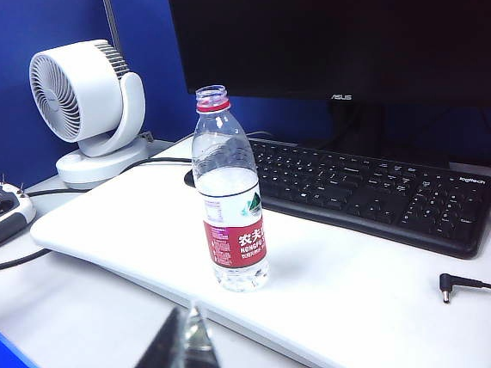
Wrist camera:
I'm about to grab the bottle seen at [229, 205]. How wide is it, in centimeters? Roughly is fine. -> 6
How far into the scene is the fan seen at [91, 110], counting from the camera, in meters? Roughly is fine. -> 0.78
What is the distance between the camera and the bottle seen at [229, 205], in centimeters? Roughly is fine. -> 38
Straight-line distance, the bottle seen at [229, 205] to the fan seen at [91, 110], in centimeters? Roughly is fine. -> 51
